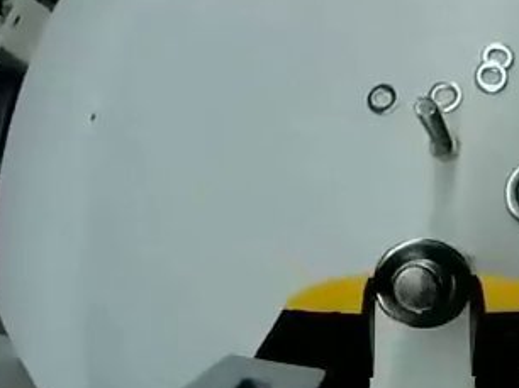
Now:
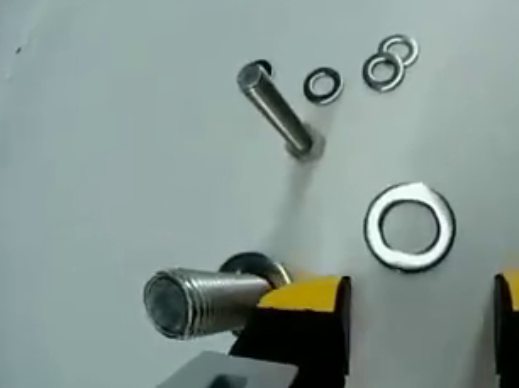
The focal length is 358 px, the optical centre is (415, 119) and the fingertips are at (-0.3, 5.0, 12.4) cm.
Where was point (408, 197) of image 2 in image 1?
out of view
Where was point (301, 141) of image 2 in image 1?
[446, 144]
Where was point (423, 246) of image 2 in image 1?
out of view
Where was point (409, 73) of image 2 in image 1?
[511, 74]
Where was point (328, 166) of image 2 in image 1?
[466, 159]
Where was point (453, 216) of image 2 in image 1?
out of view
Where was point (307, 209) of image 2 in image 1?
[458, 194]
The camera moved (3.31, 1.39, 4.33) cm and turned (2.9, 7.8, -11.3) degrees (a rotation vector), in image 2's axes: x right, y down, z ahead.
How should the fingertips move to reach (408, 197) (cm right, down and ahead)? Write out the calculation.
Same point in image 1: out of view, so can't triangulate
Estimated depth ≈ 14.3 cm
Right of the camera = (x - centre x) · depth / focal length = (408 - 415) · 14.3 / 358 = -0.3 cm
Down from the camera = (y - centre y) · depth / focal length = (197 - 119) · 14.3 / 358 = 3.1 cm
Offset = (right, down, depth) - fingertips = (-0.3, 3.1, 14.3) - (-0.3, 5.0, 12.4) = (0.0, -1.9, 1.9) cm
Between the fingers? no
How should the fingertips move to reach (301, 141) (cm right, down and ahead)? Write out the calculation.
Same point in image 1: (446, 144)
Lens distortion: small
Corrected for the turn = (446, 144) rotated by (-2.9, -7.8, 11.3) degrees = (390, 163)
Disparity in x = 390 - 301 = 89 px
Pixels from centre = 390 - 415 = -25 px
Depth = (focal length · move right - pixels from centre · move ahead) / disparity = (358 · 3.31 - (-25) · 4.33) / 89 = (1184.98 - (-108.25)) / 89 = 1293.23 / 89 = 14.5 cm
Right of the camera ≈ -4.8 cm
Down from the camera ≈ 0.9 cm
Offset = (right, down, depth) - fingertips = (-4.8, 0.9, 14.5) - (-0.3, 5.0, 12.4) = (-4.5, -4.1, 2.1) cm
Between the fingers? no
